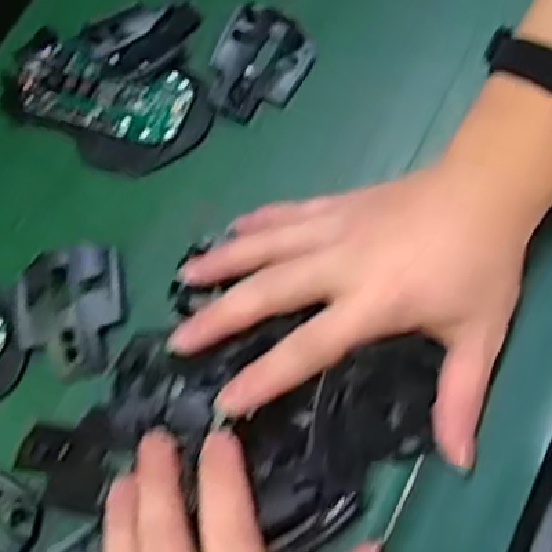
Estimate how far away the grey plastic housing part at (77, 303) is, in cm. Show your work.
Opposite edges: (71, 246), (71, 381)
Physical span ≈ 6.9 cm
Span in the image = 381 - 246 = 135 px
Focal length ≈ 790 px
Distance from the camera = focal length * physical span / span in the image = 790 * 6.9 / 135 = 40.4 cm
